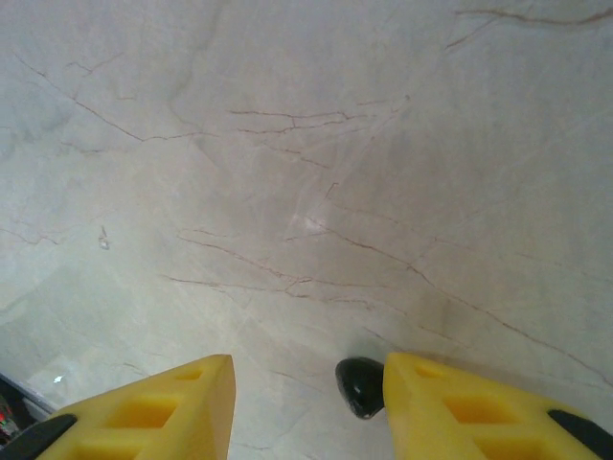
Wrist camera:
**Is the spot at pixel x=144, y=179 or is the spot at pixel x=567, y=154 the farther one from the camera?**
The spot at pixel x=144, y=179.

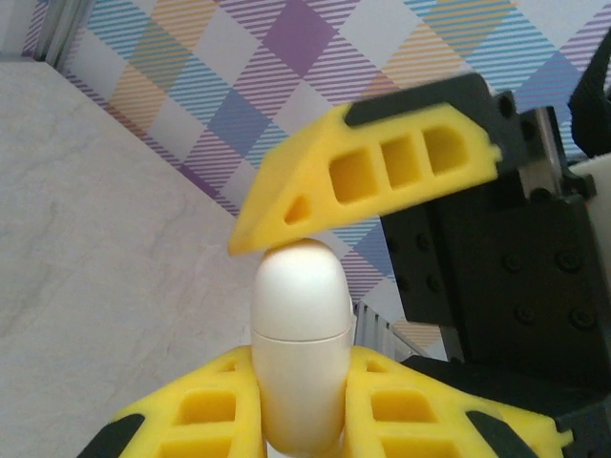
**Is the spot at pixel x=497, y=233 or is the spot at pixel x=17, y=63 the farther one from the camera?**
The spot at pixel x=17, y=63.

